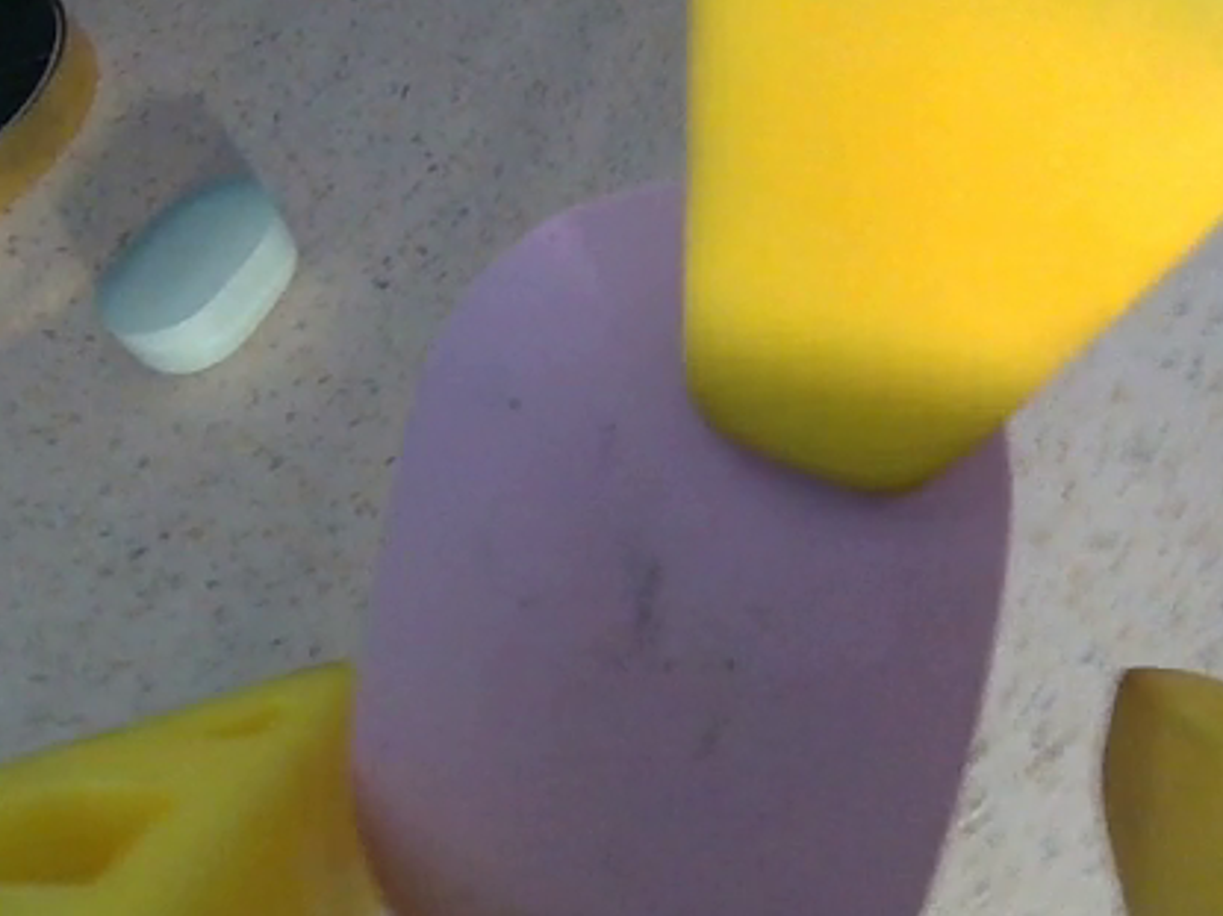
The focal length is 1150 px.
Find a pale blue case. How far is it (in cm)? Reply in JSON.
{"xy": [193, 275], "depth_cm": 31.9}
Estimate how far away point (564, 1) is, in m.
0.41
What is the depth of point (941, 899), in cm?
22.3
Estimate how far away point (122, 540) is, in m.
0.30
